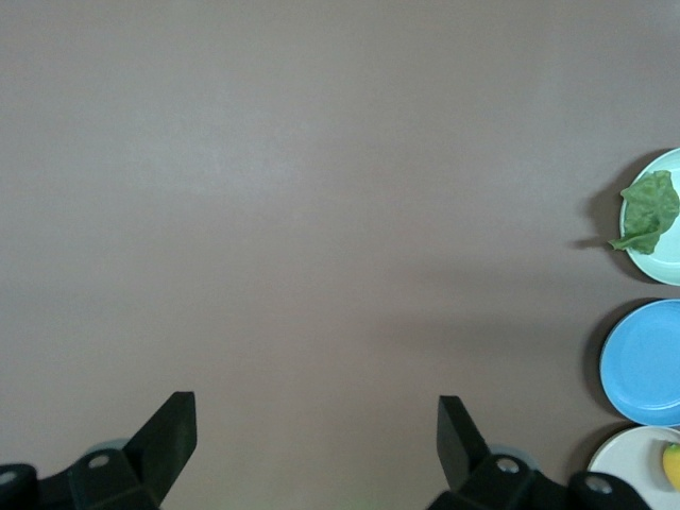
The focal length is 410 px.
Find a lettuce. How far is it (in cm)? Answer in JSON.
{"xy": [648, 210], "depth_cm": 56.7}
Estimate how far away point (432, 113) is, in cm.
57.7
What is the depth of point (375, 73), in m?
0.570
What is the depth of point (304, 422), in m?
0.642
